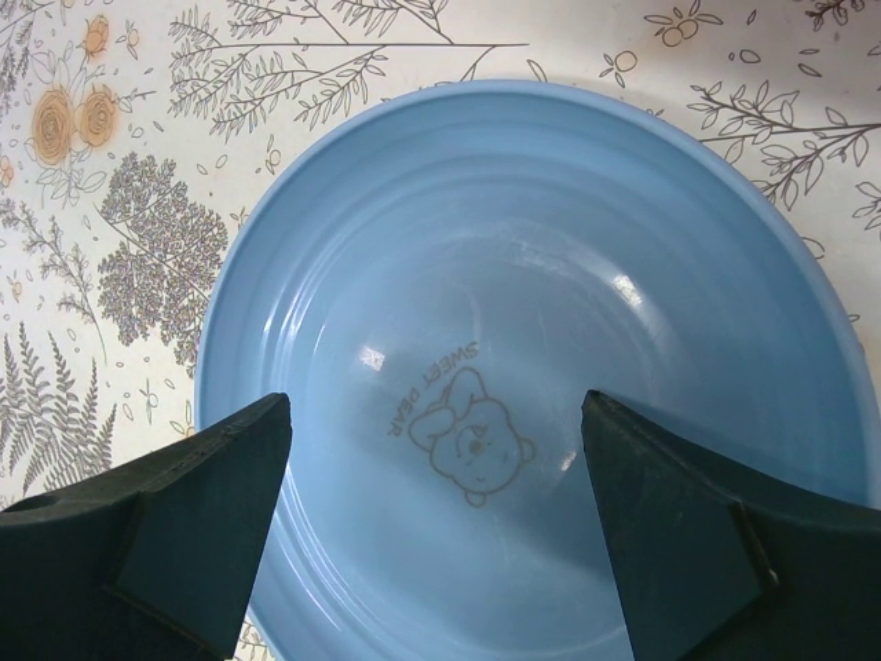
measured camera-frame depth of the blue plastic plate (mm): 176
